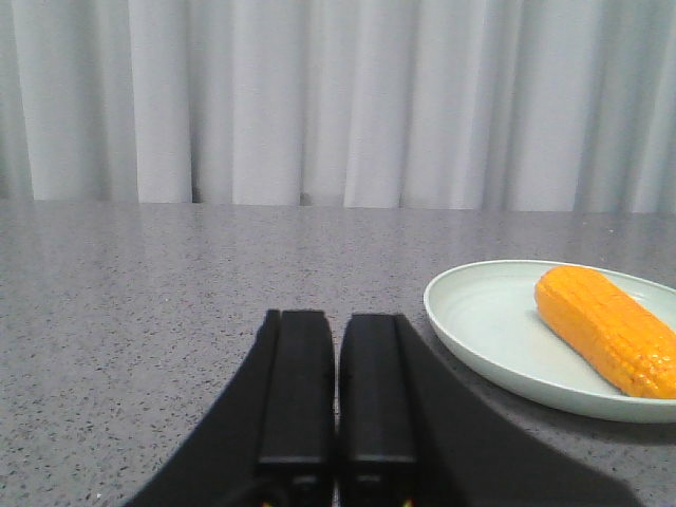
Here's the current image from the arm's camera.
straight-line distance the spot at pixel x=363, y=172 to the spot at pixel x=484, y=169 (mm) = 168
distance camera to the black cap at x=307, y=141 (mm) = Not found
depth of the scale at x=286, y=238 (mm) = Not in this picture
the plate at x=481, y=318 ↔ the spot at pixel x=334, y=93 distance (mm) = 419
